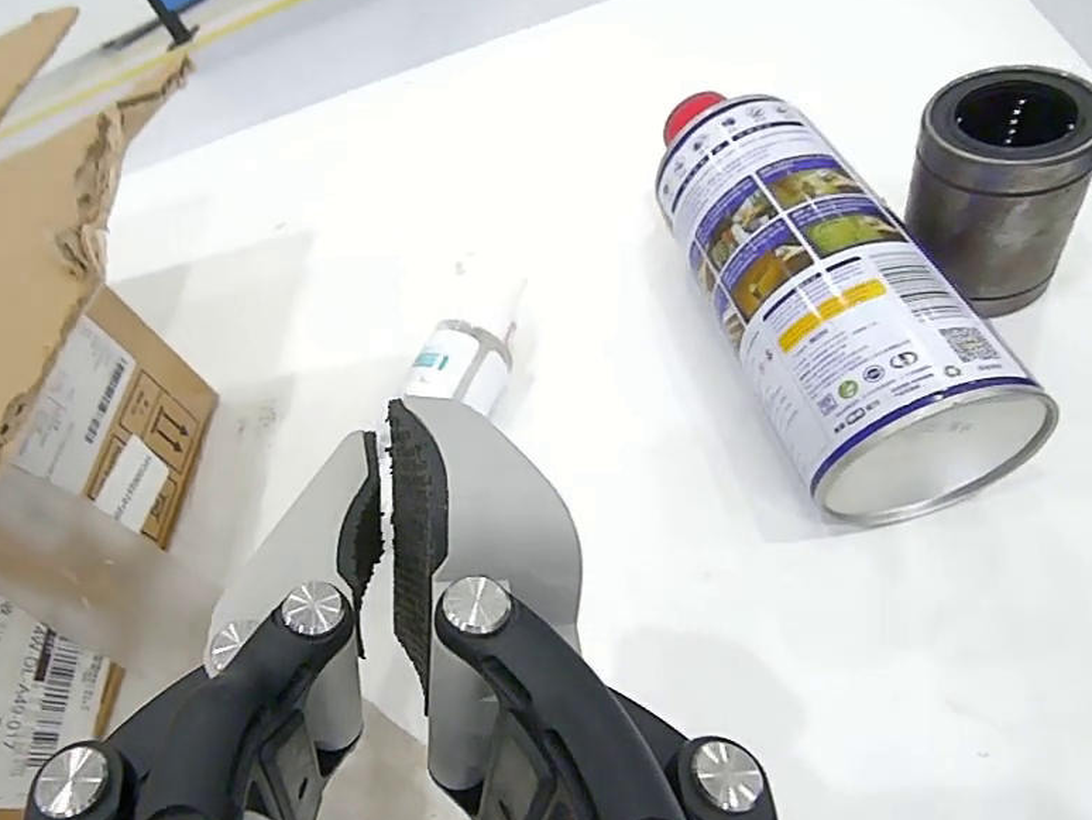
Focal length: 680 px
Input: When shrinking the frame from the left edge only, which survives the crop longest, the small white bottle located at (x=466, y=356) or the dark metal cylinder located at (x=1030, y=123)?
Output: the dark metal cylinder
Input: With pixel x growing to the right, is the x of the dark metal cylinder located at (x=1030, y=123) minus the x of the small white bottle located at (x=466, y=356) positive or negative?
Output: positive
